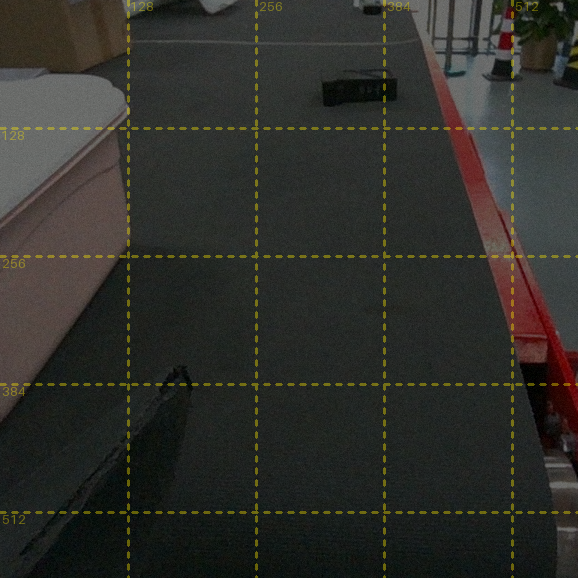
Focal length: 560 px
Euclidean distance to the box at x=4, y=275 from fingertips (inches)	12.7
